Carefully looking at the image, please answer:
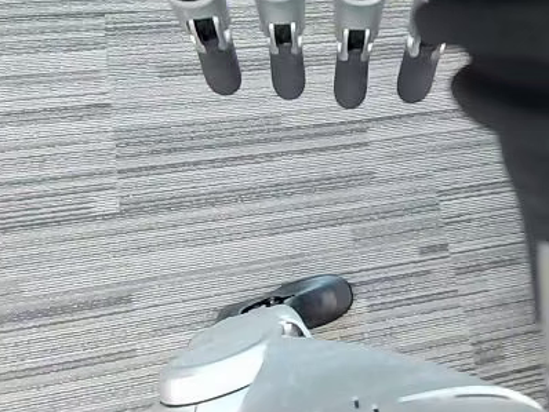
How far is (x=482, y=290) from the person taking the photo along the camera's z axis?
0.579m

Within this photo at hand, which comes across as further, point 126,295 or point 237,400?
point 126,295

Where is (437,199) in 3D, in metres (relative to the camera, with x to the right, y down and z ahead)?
(0.230, -0.010, 0.595)

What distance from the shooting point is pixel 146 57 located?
59.2cm

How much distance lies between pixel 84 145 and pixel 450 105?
1.672 ft

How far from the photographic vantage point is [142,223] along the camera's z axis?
22.19 inches

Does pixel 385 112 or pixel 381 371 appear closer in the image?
pixel 381 371

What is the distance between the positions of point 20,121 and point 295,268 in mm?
397

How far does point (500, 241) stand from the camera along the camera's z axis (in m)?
0.591

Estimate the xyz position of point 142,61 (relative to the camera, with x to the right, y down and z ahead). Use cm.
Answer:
(-17.7, -19.6, 59.0)

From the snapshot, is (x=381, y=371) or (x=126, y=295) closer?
(x=381, y=371)

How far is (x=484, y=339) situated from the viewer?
57.0cm

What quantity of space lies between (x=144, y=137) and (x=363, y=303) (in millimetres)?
363

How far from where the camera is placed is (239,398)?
25.5 centimetres

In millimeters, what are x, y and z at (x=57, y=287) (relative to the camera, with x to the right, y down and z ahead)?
(-262, 98, 547)

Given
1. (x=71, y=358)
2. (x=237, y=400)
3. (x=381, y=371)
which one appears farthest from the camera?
(x=71, y=358)

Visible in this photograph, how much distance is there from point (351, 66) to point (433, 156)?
18.27 inches

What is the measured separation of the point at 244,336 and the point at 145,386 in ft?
1.034

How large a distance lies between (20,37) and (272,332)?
0.534 metres

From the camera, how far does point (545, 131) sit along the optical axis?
51 mm

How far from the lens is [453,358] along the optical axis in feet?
1.846

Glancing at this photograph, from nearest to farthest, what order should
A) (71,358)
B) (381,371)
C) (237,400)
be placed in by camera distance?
(381,371), (237,400), (71,358)

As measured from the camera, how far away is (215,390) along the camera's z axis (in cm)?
25.7
